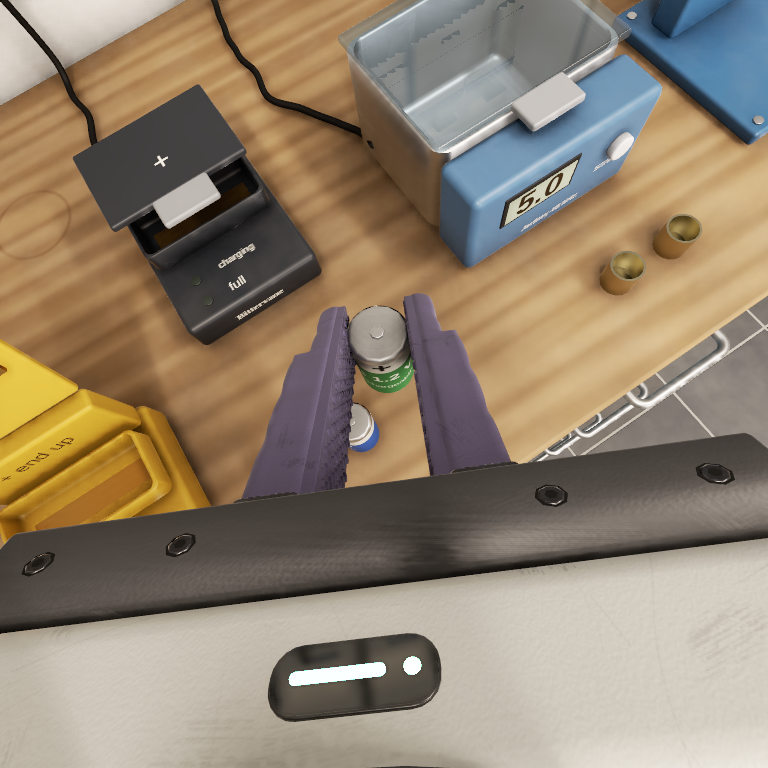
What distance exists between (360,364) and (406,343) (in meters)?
0.021

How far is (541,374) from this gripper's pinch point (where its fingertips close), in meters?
0.174

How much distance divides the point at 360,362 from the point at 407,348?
0.020 m

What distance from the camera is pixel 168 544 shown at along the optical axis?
0.076 metres

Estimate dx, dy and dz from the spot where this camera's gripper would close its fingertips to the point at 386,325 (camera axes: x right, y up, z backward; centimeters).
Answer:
(0.3, -0.2, 2.0)

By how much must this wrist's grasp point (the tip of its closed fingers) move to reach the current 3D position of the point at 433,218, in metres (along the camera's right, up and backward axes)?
(0.040, 0.102, -0.157)

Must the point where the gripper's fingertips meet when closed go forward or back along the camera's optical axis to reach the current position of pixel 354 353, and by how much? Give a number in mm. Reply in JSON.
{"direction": "back", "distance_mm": 21}

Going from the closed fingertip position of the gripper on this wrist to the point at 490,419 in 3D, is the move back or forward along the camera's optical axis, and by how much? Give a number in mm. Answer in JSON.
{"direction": "back", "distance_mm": 97}

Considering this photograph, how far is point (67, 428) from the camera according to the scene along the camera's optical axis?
0.277 m

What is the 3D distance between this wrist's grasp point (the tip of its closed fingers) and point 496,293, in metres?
0.179

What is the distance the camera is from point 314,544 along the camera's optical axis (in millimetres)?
71

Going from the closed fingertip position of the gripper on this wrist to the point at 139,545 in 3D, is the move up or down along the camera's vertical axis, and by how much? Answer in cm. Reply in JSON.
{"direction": "down", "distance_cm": 5.2}

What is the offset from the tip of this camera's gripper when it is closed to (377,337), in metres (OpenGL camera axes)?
(0.000, -0.007, 0.023)

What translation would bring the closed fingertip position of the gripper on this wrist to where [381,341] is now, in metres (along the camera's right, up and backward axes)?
(0.001, -0.009, 0.022)

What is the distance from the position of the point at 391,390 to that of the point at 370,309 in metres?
0.047

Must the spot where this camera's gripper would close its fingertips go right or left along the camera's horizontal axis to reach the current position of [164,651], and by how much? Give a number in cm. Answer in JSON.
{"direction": "left", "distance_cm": 2.5}

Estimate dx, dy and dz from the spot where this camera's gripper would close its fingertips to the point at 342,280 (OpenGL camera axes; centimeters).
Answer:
(-3.1, 5.7, -16.6)

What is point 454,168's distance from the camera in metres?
0.296

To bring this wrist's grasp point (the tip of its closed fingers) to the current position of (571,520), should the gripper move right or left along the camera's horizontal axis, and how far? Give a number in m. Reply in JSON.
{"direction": "right", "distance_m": 0.029}

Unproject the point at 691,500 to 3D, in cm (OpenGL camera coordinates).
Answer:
(4.3, -1.6, -6.6)
